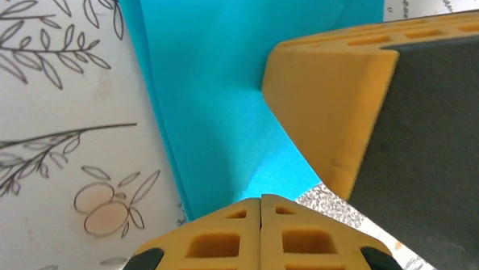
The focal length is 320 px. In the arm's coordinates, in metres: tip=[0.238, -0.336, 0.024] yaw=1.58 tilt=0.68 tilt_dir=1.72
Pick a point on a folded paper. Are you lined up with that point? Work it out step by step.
Folded paper: at (218, 21)
Where the gripper would land if lowered vertically: (238, 193)
Error right in the picture ≈ -0.004 m
Error up in the picture ≈ 0.055 m
Picture right, in the arm's axes = (cos(yaw), sin(yaw)) = (cos(1.58), sin(1.58)) = (-0.009, 1.000)
Picture up, in the arm's axes = (-sin(yaw), cos(yaw)) = (-1.000, -0.009)
Move = error right · picture right + error up · picture up = -0.004 · (-0.009, 1.000) + 0.055 · (-1.000, -0.009) = (-0.055, -0.004) m
Goal = tip + move = (0.238, -0.336) + (-0.055, -0.004) = (0.183, -0.340) m
Length of the move = √((-0.055)² + (-0.004)²) = 0.055 m
Lined up (within 0.02 m)? 0.055 ≥ 0.02, so no
